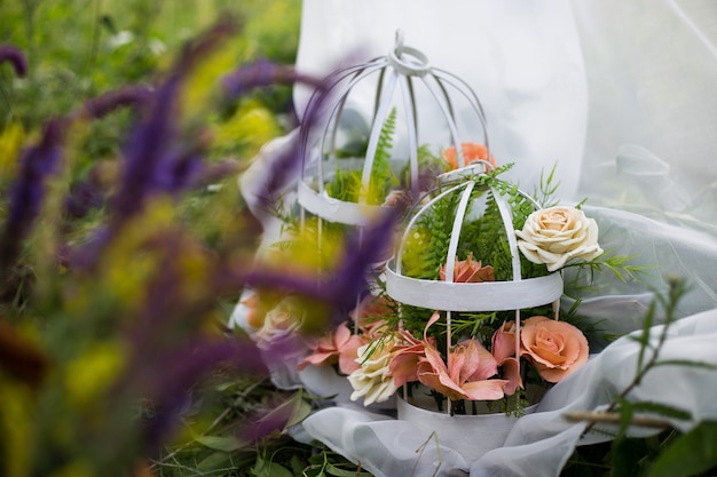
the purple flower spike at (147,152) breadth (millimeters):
22
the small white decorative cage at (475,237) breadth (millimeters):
162
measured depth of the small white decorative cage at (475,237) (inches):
42.1
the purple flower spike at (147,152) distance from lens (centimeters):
63.9
